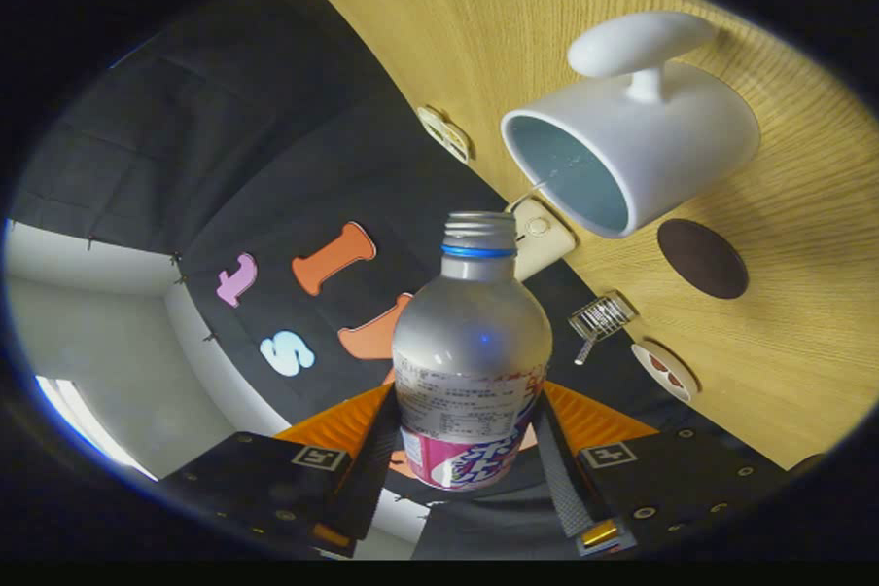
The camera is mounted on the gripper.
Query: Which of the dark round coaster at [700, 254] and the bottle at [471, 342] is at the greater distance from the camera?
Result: the dark round coaster
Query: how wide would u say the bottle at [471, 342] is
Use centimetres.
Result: about 5.7 cm
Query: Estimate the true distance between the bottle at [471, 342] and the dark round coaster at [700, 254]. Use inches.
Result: about 8.5 in
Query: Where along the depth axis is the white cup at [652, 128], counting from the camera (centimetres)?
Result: about 7.8 cm
